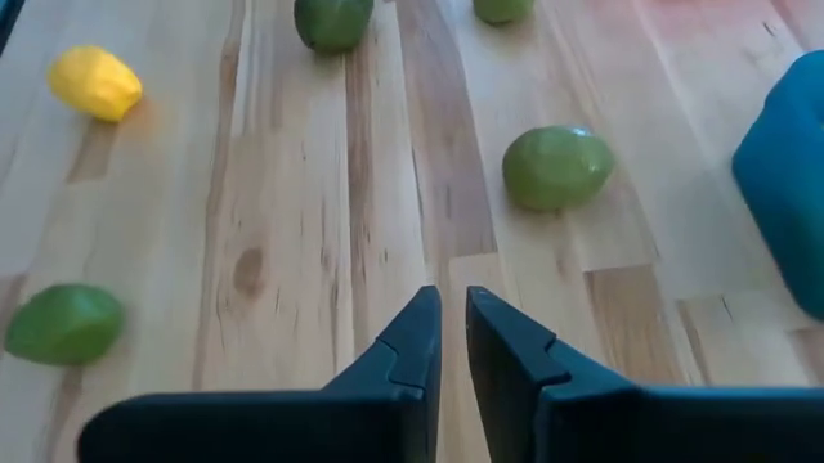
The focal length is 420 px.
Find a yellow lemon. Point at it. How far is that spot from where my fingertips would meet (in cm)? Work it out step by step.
Where the fingertips would meet: pixel (460, 303), depth ≈ 10.9 cm
Yellow lemon: pixel (95, 84), depth ≈ 29.2 cm
Forward = object depth - fingertip depth = 29.2 - 10.9 = 18.3 cm
Right of the fingertips ≈ -24.0 cm
Down from the fingertips ≈ -12.4 cm
Total distance = √(forward² + right² + down²) = √(18.3² + (-24.0)² + (-12.4)²) = 32.6 cm
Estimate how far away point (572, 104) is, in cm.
28.0
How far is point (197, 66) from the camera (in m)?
0.339
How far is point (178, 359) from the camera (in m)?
0.240
